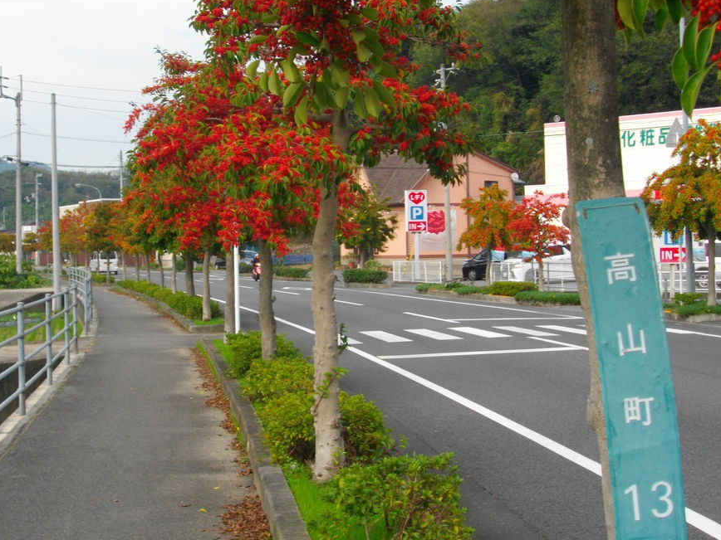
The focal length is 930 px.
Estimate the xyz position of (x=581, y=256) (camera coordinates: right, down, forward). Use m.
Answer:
(0.66, -0.04, 2.81)

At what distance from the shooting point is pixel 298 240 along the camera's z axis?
2219 centimetres

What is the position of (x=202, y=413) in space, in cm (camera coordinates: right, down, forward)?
(-172, 156, 1005)

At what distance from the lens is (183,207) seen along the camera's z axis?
18.5m

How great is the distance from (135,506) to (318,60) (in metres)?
3.43

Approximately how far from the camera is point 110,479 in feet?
22.6

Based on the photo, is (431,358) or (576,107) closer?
(576,107)

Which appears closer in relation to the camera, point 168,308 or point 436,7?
point 436,7

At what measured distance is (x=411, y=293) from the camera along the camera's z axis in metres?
36.9

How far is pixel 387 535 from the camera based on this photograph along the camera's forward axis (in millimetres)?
5071

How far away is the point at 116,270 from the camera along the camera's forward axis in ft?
257

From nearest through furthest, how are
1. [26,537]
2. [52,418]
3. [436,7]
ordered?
[26,537], [436,7], [52,418]

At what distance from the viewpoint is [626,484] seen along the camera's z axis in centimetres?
272

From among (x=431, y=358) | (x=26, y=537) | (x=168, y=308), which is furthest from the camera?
(x=168, y=308)

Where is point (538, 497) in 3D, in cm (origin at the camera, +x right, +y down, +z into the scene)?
(129, 165, 690)

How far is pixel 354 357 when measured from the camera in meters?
15.6

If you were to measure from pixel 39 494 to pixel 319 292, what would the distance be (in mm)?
2390

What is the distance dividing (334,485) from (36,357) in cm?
1047

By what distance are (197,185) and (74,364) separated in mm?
3927

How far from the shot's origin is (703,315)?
21.7 meters

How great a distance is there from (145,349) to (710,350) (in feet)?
32.7

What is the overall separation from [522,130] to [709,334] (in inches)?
1989

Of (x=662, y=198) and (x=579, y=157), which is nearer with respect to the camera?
(x=579, y=157)
